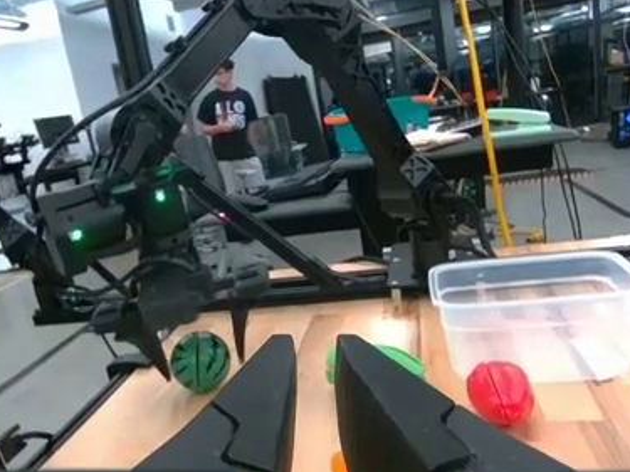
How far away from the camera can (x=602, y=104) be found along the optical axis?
502.8cm

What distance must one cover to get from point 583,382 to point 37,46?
4.863 metres

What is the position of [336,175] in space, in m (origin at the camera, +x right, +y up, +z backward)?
(0.042, 0.127, -1.177)

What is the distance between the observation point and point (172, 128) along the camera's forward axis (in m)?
0.506

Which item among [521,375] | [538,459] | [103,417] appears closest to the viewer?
[538,459]

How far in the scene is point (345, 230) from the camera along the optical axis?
1145 millimetres

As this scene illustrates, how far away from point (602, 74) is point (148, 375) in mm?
5323

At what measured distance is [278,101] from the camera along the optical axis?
3.806 meters

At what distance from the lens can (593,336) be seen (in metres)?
0.461

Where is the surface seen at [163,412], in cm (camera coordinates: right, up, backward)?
(-15.1, -17.5, -52.4)

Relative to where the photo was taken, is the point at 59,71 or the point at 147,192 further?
the point at 59,71

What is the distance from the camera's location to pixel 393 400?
0.077 metres

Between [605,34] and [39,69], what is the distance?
4.721 metres

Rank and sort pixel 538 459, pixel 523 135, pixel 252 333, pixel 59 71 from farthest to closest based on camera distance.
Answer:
pixel 59 71
pixel 523 135
pixel 252 333
pixel 538 459

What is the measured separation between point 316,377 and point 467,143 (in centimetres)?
71.5

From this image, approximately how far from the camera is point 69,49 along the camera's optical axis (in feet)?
14.374

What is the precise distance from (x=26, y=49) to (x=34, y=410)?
3246 mm

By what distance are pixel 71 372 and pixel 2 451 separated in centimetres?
243.7

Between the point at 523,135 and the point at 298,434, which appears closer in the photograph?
the point at 298,434

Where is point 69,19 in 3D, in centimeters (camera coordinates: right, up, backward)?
(-200.8, 176.8, -436.6)

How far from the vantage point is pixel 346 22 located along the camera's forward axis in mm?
604

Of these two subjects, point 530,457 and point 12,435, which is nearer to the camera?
point 530,457

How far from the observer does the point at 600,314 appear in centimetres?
45.1
